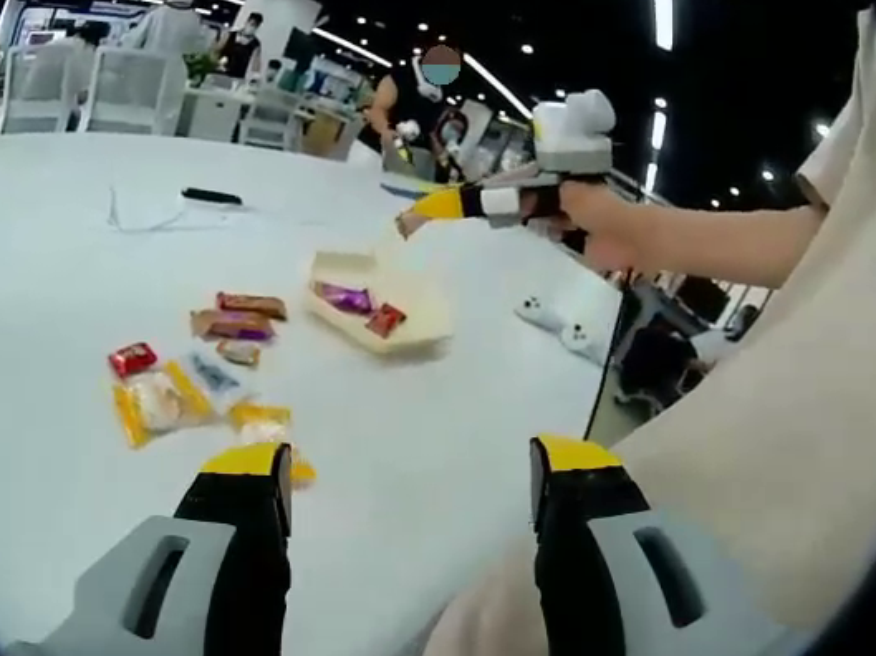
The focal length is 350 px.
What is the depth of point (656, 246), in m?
0.24
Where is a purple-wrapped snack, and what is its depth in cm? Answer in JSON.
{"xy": [353, 302], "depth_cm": 43.6}
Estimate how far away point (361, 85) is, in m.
4.82
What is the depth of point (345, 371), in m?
0.35
